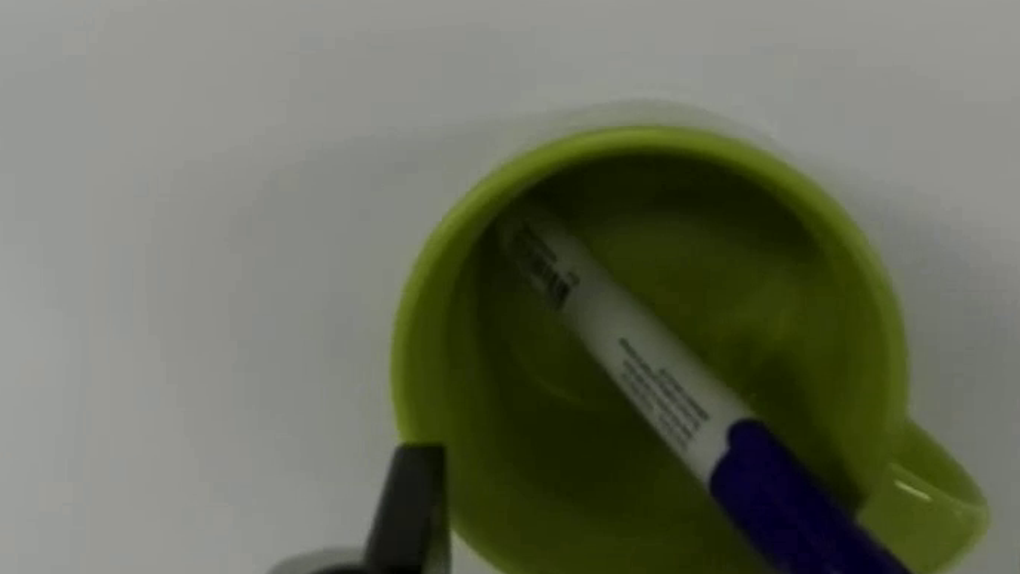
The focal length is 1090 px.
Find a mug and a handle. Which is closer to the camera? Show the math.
Mug: pixel (710, 227), depth ~ 26.2 cm
Handle: pixel (922, 512), depth ~ 20.1 cm
Comparison: 20.1 < 26.2
Closer to the camera: handle
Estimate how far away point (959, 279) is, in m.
0.27
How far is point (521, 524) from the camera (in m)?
0.22
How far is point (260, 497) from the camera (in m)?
0.30
